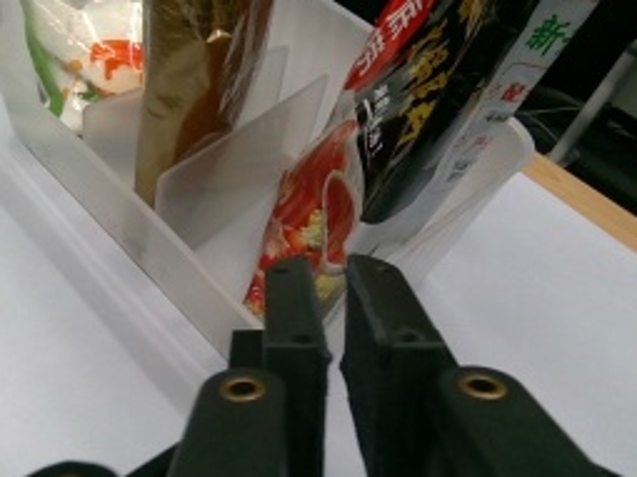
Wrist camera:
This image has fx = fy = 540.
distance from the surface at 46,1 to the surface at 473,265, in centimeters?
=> 25.8 cm.
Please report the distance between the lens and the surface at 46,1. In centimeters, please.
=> 25.1 cm.
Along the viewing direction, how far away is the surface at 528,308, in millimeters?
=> 303 mm.
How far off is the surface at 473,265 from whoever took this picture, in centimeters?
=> 31.4 cm.
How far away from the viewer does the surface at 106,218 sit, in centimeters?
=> 24.8 cm.
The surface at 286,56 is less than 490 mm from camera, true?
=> Yep.
